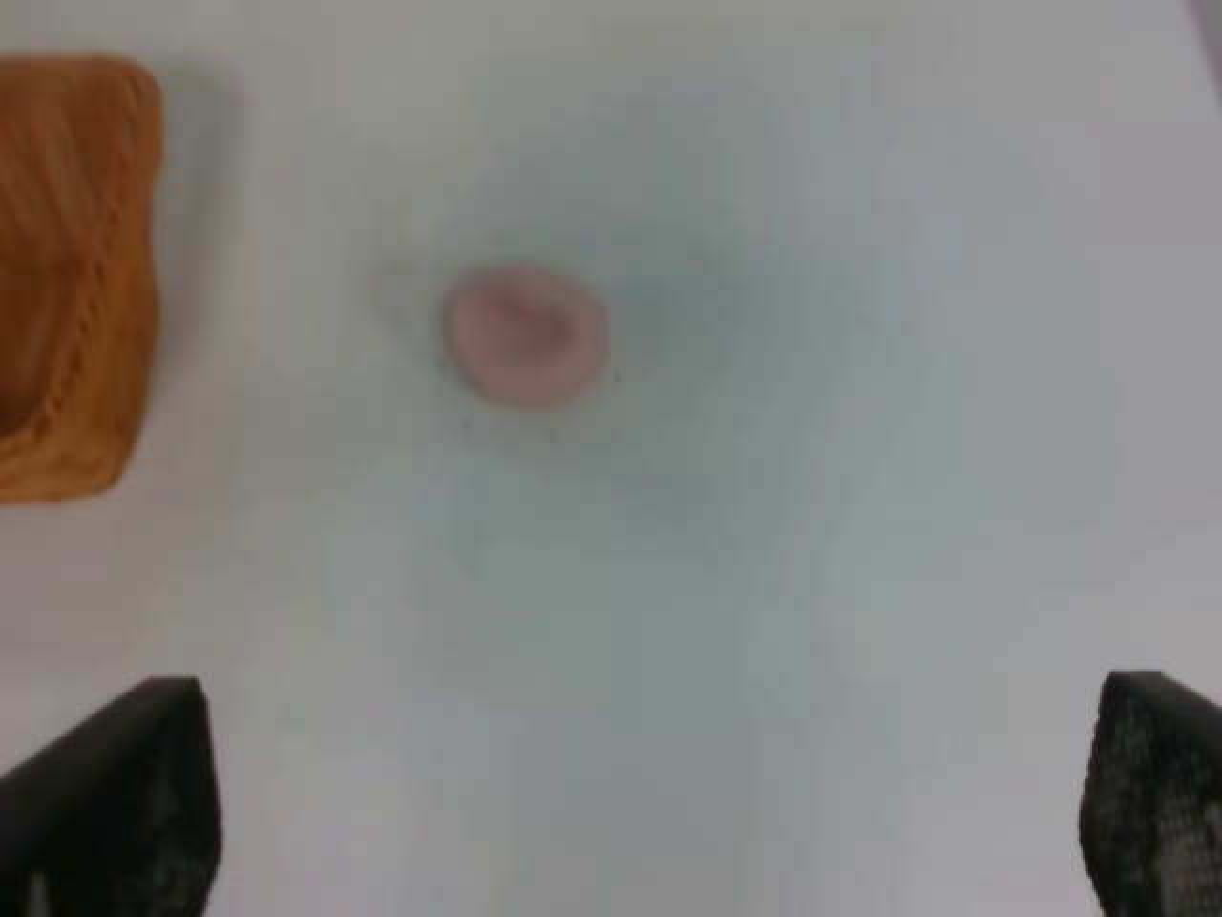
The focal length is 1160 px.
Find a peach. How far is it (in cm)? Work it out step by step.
Location: (527, 337)
Edges: (443, 337), (608, 337)
Span in pixels = 608 - 443 = 165 px
Actual span ≈ 6.7 cm
Distance from the camera = focal length · actual span / span in pixels = 1160 · 6.7 / 165 = 47.1 cm
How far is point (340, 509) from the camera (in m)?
0.463
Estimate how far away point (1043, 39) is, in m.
0.567
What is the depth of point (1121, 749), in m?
0.110
